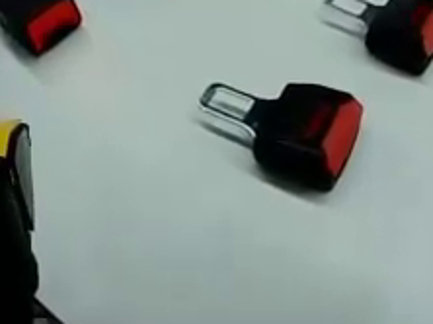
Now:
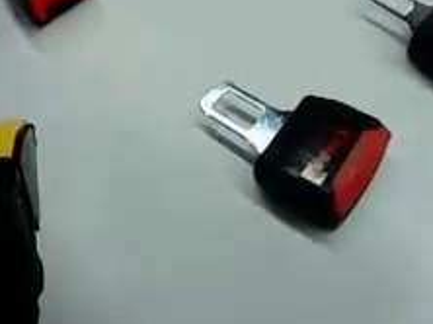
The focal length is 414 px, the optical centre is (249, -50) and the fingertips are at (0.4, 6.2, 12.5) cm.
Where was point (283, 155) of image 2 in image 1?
[278, 131]
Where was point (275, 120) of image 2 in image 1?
[264, 107]
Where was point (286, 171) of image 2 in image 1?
[282, 143]
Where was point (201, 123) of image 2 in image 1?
[199, 120]
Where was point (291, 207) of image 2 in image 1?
[287, 176]
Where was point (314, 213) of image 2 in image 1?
[309, 177]
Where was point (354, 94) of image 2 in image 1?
[327, 79]
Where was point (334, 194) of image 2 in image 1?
[326, 156]
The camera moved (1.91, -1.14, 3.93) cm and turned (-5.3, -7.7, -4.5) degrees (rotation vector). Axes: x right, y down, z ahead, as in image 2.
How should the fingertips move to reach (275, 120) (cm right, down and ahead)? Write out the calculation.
Same point in image 1: (264, 107)
Lens distortion: significant, but it mostly cancels in the depth
With the camera's turn undone = (264, 107) rotated by (5.3, 7.7, 4.5) degrees = (308, 69)
Disparity in y = 69 − 120 = -51 px
Pixels from centre = 69 − (-50) = 119 px
Depth = (focal length × move down − pixels from centre × move ahead) ÷ disparity = (414 × (-1.14) − 119 × 3.93) ÷ (-51) = (-471.96 − 467.67) ÷ (-51) = -939.63 ÷ (-51) = 18.4 cm
Right of the camera ≈ 1.3 cm
Down from the camera ≈ 8.0 cm
Offset = (right, down, depth) − fingertips = (1.3, 8.0, 18.4) − (0.4, 6.2, 12.5) = (0.9, 1.8, 5.9) cm
Is that point where the fingertips would close? no
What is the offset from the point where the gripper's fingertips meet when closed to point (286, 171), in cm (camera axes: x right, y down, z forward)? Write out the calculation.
Same point in image 1: (282, 143)
Lens distortion: too large to triangulate
Depth ≈ 14.8 cm
Right of the camera ≈ 1.5 cm
Down from the camera ≈ 8.8 cm
Offset = (right, down, depth) − fingertips = (1.5, 8.8, 14.8) − (0.4, 6.2, 12.5) = (1.1, 2.6, 2.3) cm
Is that point where the fingertips would close? no
